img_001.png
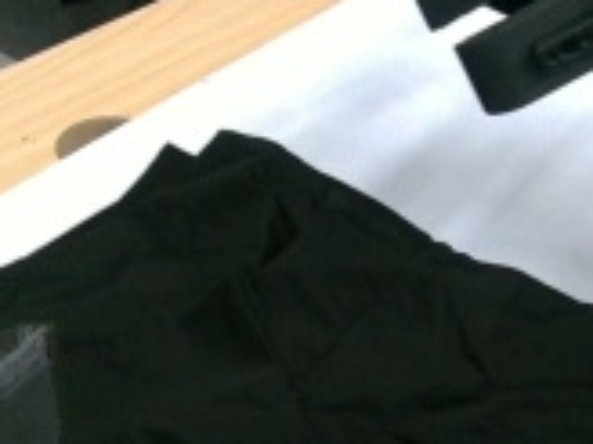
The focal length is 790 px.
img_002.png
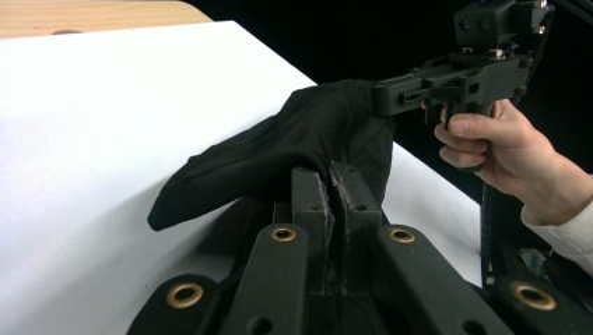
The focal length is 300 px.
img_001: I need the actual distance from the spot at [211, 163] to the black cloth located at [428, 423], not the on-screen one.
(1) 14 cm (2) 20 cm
(1) 14 cm
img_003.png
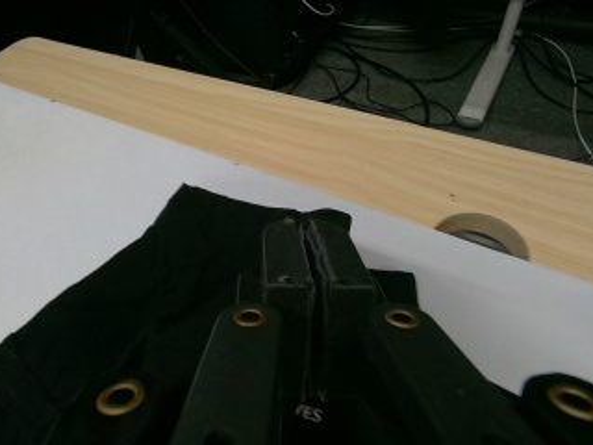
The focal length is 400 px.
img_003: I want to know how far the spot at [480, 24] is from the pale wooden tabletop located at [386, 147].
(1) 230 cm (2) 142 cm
(2) 142 cm
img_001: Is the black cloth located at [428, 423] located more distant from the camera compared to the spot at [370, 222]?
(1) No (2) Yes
(1) No
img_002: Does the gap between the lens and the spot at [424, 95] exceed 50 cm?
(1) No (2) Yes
(1) No
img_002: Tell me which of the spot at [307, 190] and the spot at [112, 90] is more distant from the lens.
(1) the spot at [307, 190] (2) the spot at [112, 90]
(2) the spot at [112, 90]
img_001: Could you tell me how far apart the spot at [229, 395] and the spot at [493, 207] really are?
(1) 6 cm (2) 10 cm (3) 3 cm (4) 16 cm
(4) 16 cm
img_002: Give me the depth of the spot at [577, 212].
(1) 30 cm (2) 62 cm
(1) 30 cm
